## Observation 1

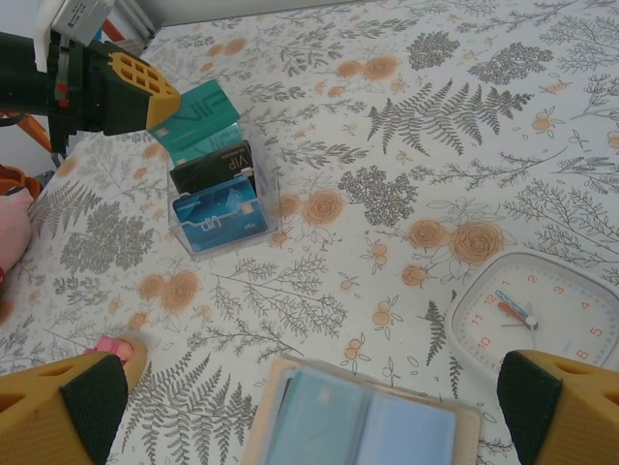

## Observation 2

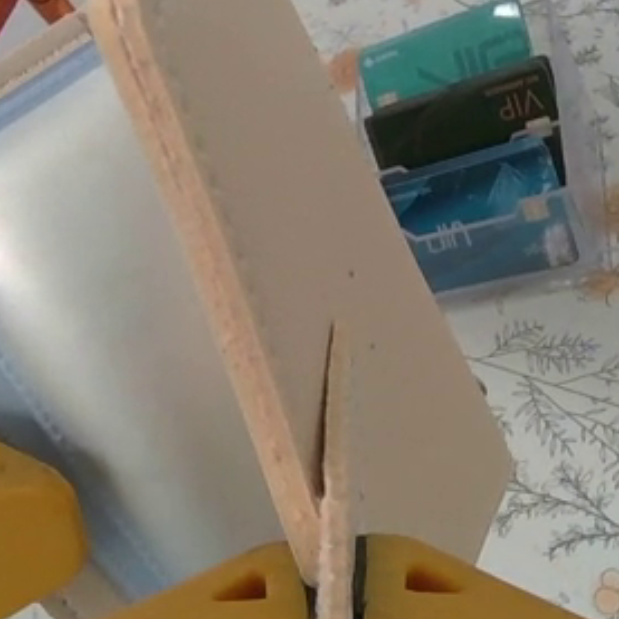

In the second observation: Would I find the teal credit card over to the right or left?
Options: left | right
right
